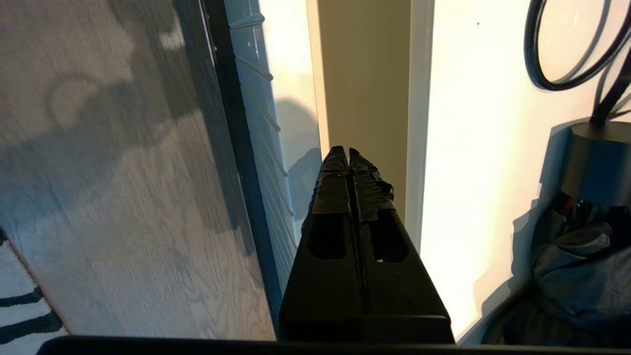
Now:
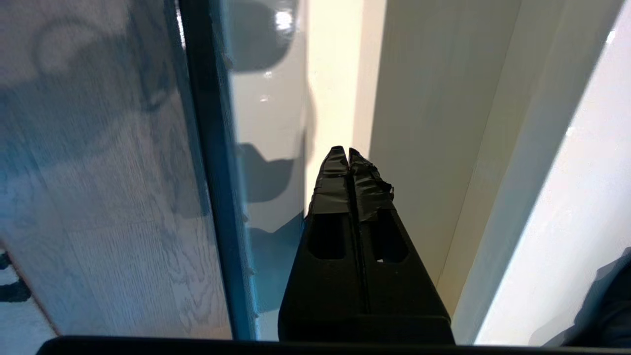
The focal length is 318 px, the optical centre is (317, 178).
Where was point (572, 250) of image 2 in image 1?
[479, 204]
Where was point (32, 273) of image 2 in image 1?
[62, 303]
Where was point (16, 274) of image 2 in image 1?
[48, 306]
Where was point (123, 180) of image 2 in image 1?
[135, 209]
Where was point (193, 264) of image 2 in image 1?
[207, 281]
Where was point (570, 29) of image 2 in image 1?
[413, 38]
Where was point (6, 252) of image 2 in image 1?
[38, 286]
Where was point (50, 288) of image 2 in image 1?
[78, 316]
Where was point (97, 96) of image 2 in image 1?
[106, 137]
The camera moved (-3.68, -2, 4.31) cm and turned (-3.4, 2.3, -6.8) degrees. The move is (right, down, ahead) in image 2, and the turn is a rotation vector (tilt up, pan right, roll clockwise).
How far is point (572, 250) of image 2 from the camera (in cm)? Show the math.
Match in image 1: (479, 204)
Lens distortion: small
Corrected for the turn = (479, 204) rotated by (3.4, -2.3, 6.8) degrees = (460, 203)
Parallax in x = 460 - 572 = -112 px
Pixels from centre = 460 - 317 = 143 px
Depth = (focal length * move right - pixels from centre * move ahead) / parallax = (318 * (-3.68) - 143 * 4.31) / (-112) = (-1170.24 - 616.33) / (-112) = -1786.57 / (-112) = 16.0 cm
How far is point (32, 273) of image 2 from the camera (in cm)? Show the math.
Match in image 1: (62, 303)
Lens distortion: small
Corrected for the turn = (62, 303) rotated by (3.4, -2.3, 6.8) degrees = (33, 254)
Parallax in y = 254 - 273 = -19 px
Pixels from centre = 254 - 178 = 76 px
Depth = (focal length * move down - pixels from centre * move ahead) / parallax = (318 * (-2) - 76 * 4.31) / (-19) = (-636 - 327.56) / (-19) = -963.56 / (-19) = 50.7 cm
